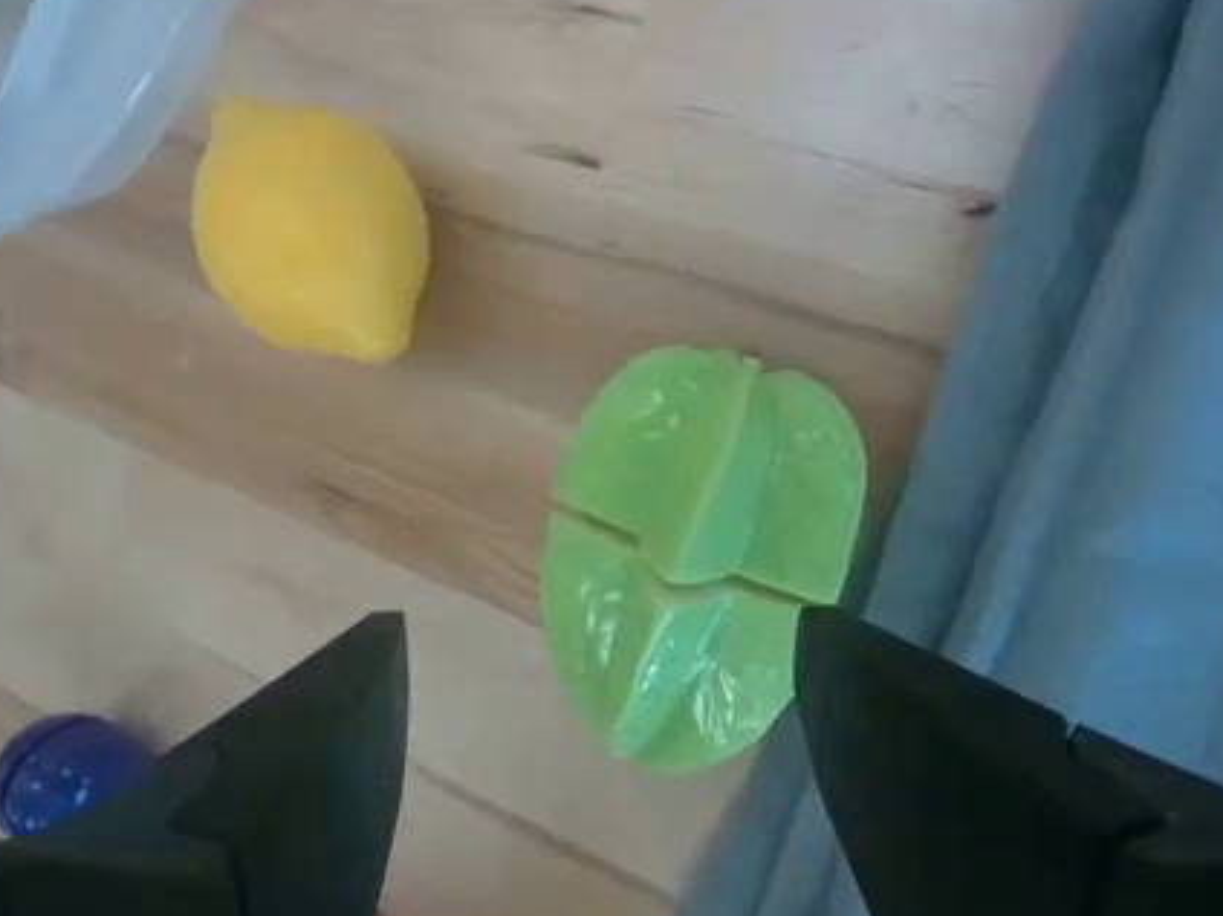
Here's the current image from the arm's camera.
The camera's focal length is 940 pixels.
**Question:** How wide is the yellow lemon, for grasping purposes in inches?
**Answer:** 1.9

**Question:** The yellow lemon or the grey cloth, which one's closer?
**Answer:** grey cloth

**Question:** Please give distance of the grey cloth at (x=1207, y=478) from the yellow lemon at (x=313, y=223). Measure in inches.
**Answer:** 5.8

